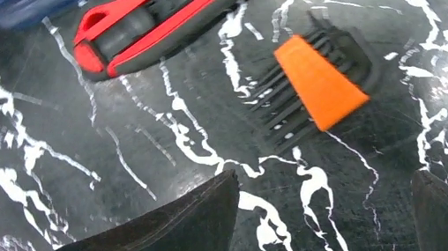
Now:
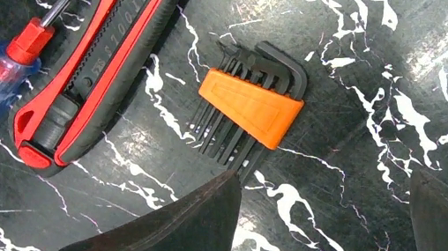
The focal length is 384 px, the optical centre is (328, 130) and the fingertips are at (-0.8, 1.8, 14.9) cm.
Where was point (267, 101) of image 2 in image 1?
[336, 84]
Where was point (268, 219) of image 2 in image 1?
[288, 196]
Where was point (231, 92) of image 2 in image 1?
[307, 63]
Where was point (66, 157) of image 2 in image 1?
[119, 69]
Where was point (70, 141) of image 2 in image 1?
[131, 55]
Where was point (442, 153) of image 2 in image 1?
out of view
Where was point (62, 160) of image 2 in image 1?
[114, 71]
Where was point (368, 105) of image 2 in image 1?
[426, 120]
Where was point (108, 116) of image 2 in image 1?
[176, 44]
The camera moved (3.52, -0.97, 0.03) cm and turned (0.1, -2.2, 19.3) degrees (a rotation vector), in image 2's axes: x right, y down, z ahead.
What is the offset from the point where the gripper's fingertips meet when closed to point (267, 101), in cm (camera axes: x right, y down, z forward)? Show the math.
Match in image 1: (336, 84)
Lens distortion: small
With the camera's turn undone = (336, 84) rotated by (-0.1, 2.2, -19.3) degrees = (335, 82)
Shift in x = 335 - 267 = 68 px
Pixels from centre = 335 - 328 = 7 px
Depth = (focal length · move right - pixels from centre · move ahead) / shift = (384 · 3.52 - 7 · 0.03) / 68 = (1351.68 - 0.21) / 68 = 1351.47 / 68 = 19.9 cm
Right of the camera = (x - centre x) · depth / focal length = (267 - 328) · 19.9 / 384 = -3.2 cm
Down from the camera = (y - centre y) · depth / focal length = (101 - 130) · 19.9 / 384 = -1.5 cm
From the fingertips = (right, down, depth) - fingertips = (-3.2, -1.5, 19.9) - (-0.8, 1.8, 14.9) = (-2.4, -3.3, 5.0) cm
Is that point where the fingertips would close? no
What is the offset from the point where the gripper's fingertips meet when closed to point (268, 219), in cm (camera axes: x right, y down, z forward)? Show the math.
Match in image 1: (288, 196)
Lens distortion: small
With the camera's turn undone = (288, 196) rotated by (-0.1, 2.2, -19.3) degrees = (327, 204)
Shift in x = 327 - 268 = 59 px
Pixels from centre = 327 - 328 = -1 px
Depth = (focal length · move right - pixels from centre · move ahead) / shift = (384 · 3.52 - (-1) · 0.03) / 59 = (1351.68 - (-0.03)) / 59 = 1351.71 / 59 = 22.9 cm
Right of the camera = (x - centre x) · depth / focal length = (268 - 328) · 22.9 / 384 = -3.6 cm
Down from the camera = (y - centre y) · depth / focal length = (219 - 130) · 22.9 / 384 = 5.3 cm
From the fingertips = (right, down, depth) - fingertips = (-3.6, 5.3, 22.9) - (-0.8, 1.8, 14.9) = (-2.8, 3.5, 8.0) cm
Is that point where the fingertips would close? no
